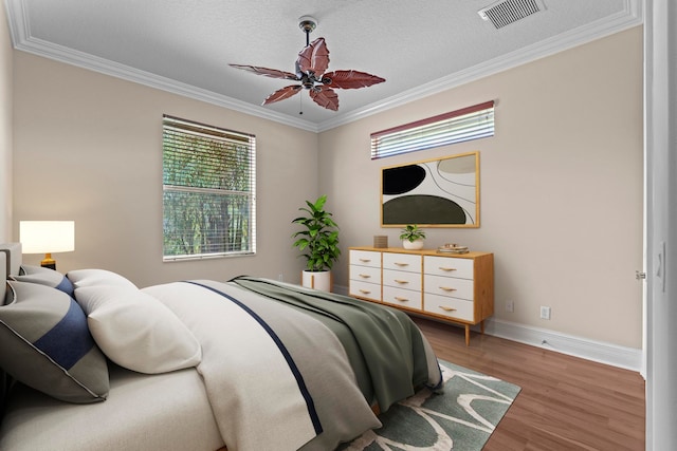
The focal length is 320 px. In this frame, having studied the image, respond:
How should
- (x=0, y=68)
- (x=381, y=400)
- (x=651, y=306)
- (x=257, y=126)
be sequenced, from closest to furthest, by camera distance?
(x=651, y=306)
(x=381, y=400)
(x=0, y=68)
(x=257, y=126)

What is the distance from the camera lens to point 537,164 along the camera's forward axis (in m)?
2.94

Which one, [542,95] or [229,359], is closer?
[229,359]

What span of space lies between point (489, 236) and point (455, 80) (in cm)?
169

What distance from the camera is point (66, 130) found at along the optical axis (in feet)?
9.79

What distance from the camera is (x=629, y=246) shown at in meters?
2.48

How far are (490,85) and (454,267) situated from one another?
6.16 ft

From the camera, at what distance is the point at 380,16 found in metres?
2.50

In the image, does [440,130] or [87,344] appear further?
[440,130]

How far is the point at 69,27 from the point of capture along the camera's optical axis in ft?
8.68

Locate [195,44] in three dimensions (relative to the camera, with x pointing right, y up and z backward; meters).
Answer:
(-1.28, 1.61, -2.88)

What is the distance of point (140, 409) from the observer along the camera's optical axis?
1.01 metres

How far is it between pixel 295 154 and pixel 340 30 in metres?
2.34

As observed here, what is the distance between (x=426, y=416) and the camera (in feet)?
5.95

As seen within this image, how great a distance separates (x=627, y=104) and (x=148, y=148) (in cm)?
440

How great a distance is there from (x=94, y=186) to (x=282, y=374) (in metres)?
3.02

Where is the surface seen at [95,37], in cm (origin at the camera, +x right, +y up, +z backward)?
(-208, 162, -277)

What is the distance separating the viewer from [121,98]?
3.29 m

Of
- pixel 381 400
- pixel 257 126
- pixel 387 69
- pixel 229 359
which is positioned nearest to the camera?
pixel 229 359

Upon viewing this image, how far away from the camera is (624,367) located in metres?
2.48

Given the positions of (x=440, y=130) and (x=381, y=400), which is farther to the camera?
(x=440, y=130)

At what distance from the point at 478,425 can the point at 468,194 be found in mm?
2246

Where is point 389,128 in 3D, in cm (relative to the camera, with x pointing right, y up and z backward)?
(65, 124, -411)
